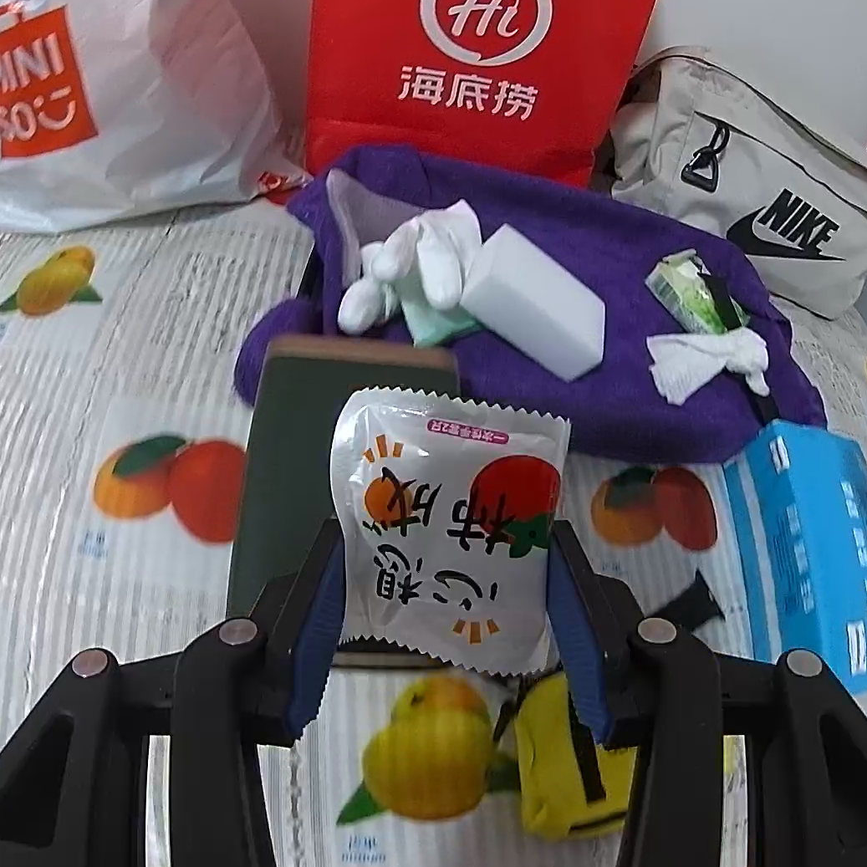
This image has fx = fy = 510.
Q1. Which lies at a shorter distance from the camera: the green tissue packet at 689,287 or the fruit-patterned tabletop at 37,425?
A1. The fruit-patterned tabletop is the nearer one.

Q2. Which lies at a shorter distance from the camera: the crumpled white tissue or the white plastic bag at 95,48?
A2. The white plastic bag is the nearer one.

Q3. Which lies at a shorter distance from the camera: the red paper bag at 480,32 or the white snack packet at 451,533?
A3. The white snack packet is the nearer one.

Q4. Across, is the white snack packet at 451,533 bigger than 8 centimetres?
A4. No

Q5. Tell me how far into the scene the white sponge block sits, measured from the camera.
A5. Somewhere near 25.9 centimetres.

